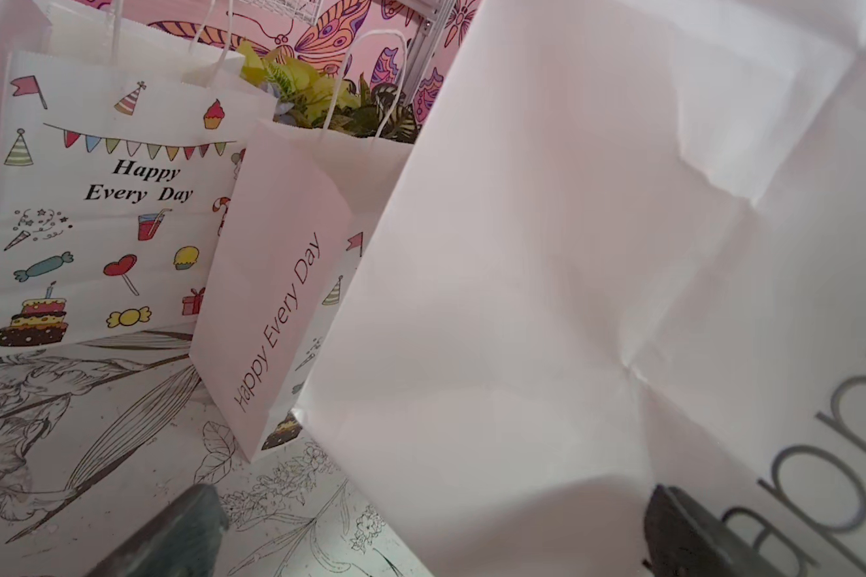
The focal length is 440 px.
Operator: How far am I from the bag at pixel (x=103, y=148), measured at the fingertips in inches?
Robot: around 15.3 inches
